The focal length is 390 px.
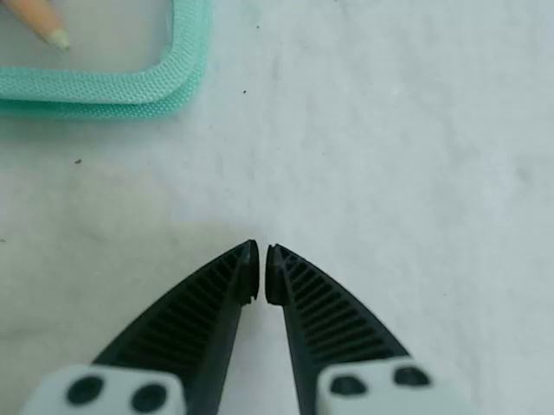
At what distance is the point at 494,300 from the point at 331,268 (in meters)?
0.07

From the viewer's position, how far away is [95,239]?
15.4cm

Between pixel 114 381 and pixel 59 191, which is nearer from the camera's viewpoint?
pixel 114 381

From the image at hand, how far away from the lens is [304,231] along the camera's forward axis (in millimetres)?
159

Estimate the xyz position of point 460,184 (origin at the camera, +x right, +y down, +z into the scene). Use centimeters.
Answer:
(7.2, -1.0, 16.3)

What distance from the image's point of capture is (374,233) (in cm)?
16.0

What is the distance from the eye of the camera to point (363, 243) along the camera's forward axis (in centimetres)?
16.0

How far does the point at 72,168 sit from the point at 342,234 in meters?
0.11

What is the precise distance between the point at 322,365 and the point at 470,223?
10.6 cm

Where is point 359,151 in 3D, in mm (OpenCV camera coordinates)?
(31, -23, 162)

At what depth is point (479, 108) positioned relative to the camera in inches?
6.51

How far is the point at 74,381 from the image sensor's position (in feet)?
0.25

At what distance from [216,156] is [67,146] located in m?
0.06

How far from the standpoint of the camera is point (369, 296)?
0.520 ft

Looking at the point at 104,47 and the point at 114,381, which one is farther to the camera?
the point at 104,47

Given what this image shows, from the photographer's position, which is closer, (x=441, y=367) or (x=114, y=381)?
(x=114, y=381)

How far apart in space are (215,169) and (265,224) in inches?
1.18

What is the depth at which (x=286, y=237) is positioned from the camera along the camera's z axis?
15.9 centimetres

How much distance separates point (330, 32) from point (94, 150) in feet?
0.35

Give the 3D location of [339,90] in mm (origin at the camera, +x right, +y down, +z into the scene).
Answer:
(22, -49, 163)

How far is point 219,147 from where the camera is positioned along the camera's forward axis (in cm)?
16.0
